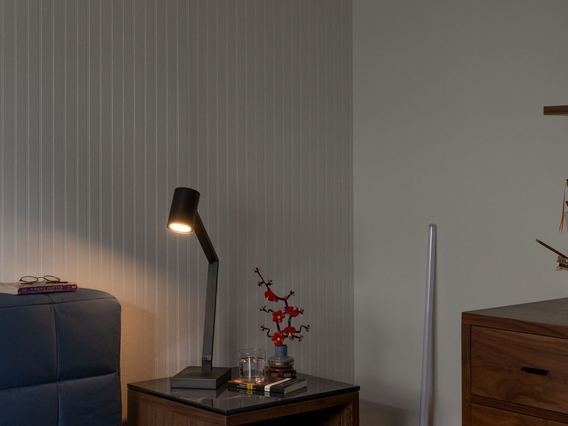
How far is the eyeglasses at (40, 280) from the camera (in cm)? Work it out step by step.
Edge pixels: (19, 280), (61, 279)
True size: about 13.5 cm
Size in pixels = sqrt((61 - 19)^2 + (280 - 279)^2) = 42 px
Focal length: about 880 px
Depth = focal length * true size / size in pixels = 880 * 13.5 / 42 = 282.9 cm
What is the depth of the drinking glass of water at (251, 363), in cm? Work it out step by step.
Edge pixels: (251, 348), (251, 382)
True size: about 11.5 cm
Size in pixels = 382 - 348 = 34 px
Depth = focal length * true size / size in pixels = 880 * 11.5 / 34 = 297.6 cm
